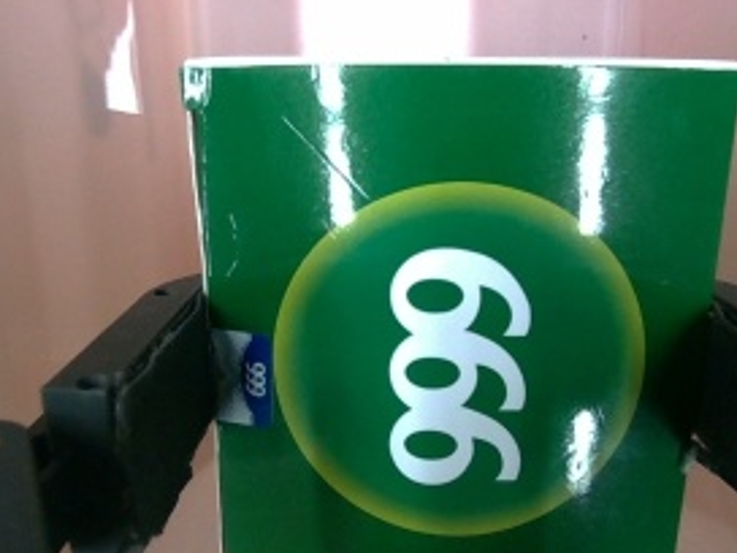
### How far from the camera would you say pixel (638, 380) is? (Unit: centimeters)
7.5 centimetres or so.

### What's the z-distance of pixel (31, 191) from the camera? (Unit: centimeters)
Around 21.7 centimetres.

### How far away from the viewer does pixel (96, 177) sit? (Unit: centimeters)
21.4 centimetres, roughly.

### Estimate the camera's range to pixel (361, 337). (Unit: centimeters)
Roughly 7.5 centimetres from the viewpoint.

### Does pixel (380, 93) lie beyond 20 centimetres of the camera? True or false?
false

### Give me the depth of pixel (93, 388). (Unit: centimeters)
It's about 6.2 centimetres away.

### Say whether pixel (288, 527) is located less than 20 centimetres from the camera that shot this. True or false?
true

### need distance pixel (380, 93) to pixel (638, 380)
(Unit: centimeters)
roughly 4.9 centimetres

